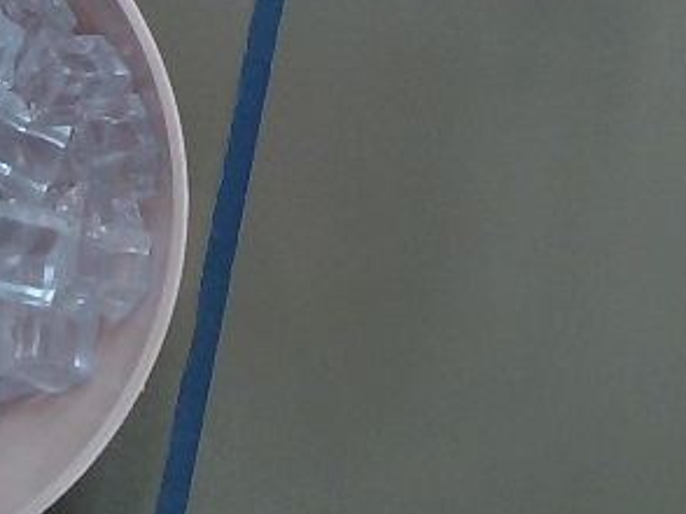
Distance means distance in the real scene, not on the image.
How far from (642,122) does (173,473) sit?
0.656ft

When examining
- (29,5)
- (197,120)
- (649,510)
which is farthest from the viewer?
(649,510)

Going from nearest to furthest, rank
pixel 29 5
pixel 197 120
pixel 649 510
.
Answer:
pixel 29 5 → pixel 197 120 → pixel 649 510

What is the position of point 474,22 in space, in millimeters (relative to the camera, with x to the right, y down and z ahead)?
(45, -80, 367)

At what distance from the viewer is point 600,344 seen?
38.2cm

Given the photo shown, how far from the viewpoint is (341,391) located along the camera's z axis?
0.376 meters

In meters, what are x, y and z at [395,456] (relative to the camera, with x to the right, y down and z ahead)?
(0.017, 0.068, 0.379)

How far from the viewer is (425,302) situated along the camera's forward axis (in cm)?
37.5

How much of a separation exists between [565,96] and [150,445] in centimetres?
18.5

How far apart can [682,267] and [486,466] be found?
0.313ft

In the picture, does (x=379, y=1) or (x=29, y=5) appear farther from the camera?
(x=379, y=1)

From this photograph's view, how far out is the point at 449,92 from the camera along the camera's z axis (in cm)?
36.9

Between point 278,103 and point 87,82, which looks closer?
point 87,82

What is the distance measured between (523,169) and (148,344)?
0.517 ft

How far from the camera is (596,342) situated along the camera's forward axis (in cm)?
38.1

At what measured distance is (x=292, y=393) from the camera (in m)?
0.374

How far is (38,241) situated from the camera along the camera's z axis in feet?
1.002

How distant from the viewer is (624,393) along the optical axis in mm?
384

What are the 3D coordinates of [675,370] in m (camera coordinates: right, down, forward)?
(0.113, 0.038, 0.385)

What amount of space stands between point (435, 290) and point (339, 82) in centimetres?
7.8

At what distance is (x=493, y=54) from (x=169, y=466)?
179mm

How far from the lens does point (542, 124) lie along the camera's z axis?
372 millimetres

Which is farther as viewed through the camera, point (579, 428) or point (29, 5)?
point (579, 428)
